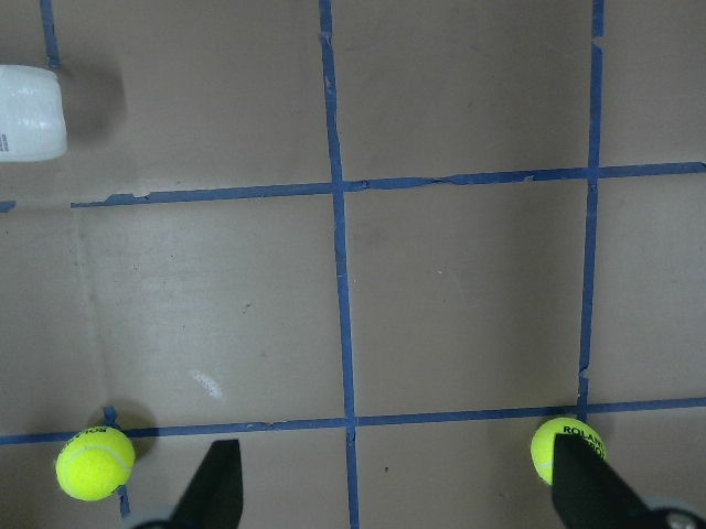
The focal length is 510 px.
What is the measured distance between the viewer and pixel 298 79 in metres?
0.45

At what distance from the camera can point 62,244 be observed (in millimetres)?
480

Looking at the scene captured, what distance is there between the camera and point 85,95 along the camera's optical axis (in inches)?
17.87

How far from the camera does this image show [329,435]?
52.2cm

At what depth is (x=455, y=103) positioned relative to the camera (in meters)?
0.46

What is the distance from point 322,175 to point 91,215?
220 millimetres

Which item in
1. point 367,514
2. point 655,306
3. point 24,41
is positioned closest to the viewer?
point 24,41

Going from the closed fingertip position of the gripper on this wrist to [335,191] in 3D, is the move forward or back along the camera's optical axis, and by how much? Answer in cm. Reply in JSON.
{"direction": "forward", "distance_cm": 31.2}

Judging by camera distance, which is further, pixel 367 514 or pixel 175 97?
pixel 367 514

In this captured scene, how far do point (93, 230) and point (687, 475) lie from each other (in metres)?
0.65

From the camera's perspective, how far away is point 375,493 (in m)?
0.54

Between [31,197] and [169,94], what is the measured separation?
0.16 metres

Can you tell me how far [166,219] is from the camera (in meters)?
0.48

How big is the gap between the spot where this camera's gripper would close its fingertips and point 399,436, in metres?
0.39

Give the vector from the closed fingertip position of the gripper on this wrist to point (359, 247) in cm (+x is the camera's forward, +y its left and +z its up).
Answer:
(32.3, 1.1, 7.3)

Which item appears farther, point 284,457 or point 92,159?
point 284,457

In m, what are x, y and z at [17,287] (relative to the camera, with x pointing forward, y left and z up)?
(0.489, 0.330, -0.025)

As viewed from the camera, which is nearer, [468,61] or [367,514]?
[468,61]

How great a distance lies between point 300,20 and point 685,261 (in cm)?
42.3

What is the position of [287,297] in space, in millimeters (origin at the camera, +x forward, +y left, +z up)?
(492, 70, -35)

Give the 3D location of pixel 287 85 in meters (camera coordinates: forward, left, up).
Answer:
(0.453, 0.064, 0.156)

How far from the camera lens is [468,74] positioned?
0.45 m

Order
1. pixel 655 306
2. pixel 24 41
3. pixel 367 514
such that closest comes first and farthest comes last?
pixel 24 41 < pixel 655 306 < pixel 367 514

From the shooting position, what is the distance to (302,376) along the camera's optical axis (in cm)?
50.9

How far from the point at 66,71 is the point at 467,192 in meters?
0.38

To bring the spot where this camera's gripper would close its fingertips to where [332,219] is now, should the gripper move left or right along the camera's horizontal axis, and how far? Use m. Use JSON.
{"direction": "left", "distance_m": 0.036}

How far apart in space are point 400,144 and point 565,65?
16.0 cm
